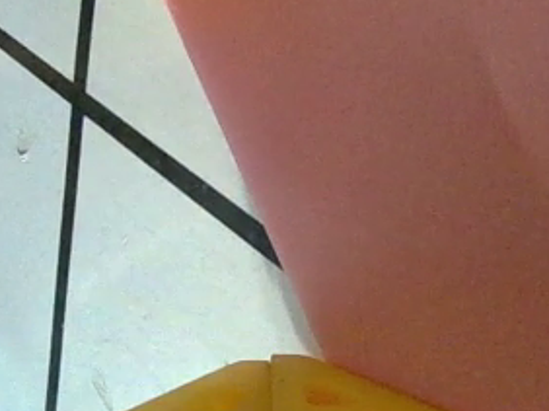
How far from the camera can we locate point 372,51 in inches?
3.15

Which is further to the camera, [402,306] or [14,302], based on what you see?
[14,302]

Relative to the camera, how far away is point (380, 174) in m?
0.083

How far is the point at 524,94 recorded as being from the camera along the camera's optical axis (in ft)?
0.226

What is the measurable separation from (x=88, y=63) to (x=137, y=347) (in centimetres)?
4.7

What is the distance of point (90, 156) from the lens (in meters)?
0.127

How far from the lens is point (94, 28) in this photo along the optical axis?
0.386ft

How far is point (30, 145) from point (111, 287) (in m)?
0.033

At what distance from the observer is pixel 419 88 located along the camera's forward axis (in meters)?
0.077

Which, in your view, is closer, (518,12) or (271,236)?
(518,12)

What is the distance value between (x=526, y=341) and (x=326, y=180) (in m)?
0.028

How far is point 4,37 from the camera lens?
0.140 m

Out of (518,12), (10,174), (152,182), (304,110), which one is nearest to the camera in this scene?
(518,12)

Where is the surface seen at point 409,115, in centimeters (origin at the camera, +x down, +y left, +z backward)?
(-0.9, -1.4, -7.9)

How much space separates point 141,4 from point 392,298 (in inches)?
2.15

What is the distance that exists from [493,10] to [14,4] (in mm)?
95

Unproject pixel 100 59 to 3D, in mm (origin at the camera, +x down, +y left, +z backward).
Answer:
(-23, 27, -118)

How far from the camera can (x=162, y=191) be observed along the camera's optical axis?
11.4 centimetres

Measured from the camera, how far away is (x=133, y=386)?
134mm

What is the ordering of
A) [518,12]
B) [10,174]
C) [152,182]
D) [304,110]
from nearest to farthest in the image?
[518,12] → [304,110] → [152,182] → [10,174]

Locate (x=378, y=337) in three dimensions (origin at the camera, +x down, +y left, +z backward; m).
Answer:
(0.015, -0.012, -0.089)

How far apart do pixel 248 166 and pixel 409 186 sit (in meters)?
0.025

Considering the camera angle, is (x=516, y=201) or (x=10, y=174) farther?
(x=10, y=174)
